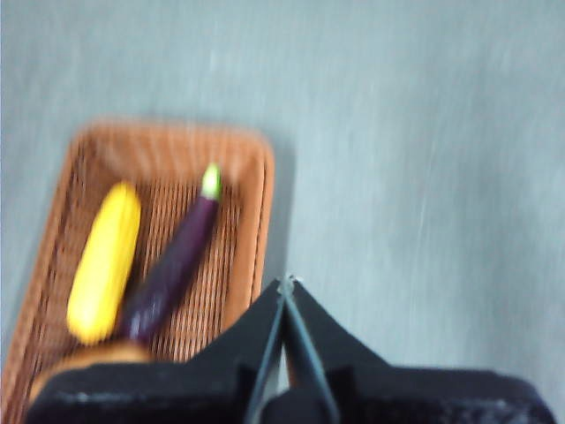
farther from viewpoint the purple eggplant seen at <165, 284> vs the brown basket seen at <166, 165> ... the brown basket
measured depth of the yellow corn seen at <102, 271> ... 13.6 in
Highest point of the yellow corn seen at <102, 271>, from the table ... 2.3 in
